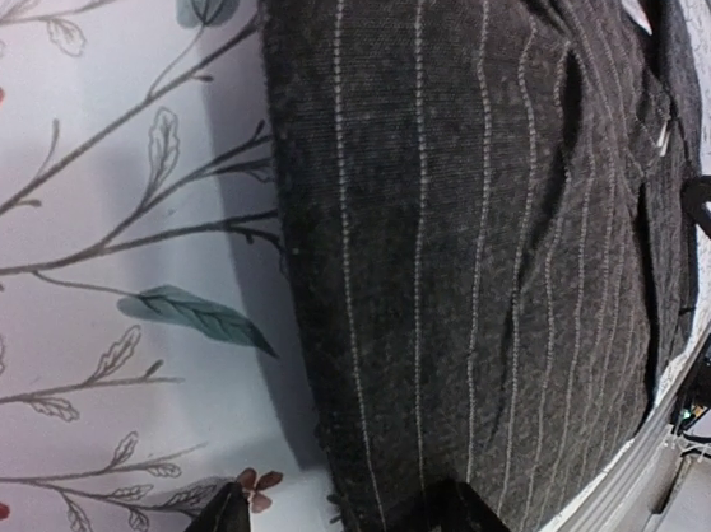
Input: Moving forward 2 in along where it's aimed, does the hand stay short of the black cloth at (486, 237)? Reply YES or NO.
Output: NO
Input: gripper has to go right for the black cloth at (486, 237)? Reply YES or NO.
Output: YES
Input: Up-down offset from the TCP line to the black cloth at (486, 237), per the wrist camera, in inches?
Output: 2.1 in up
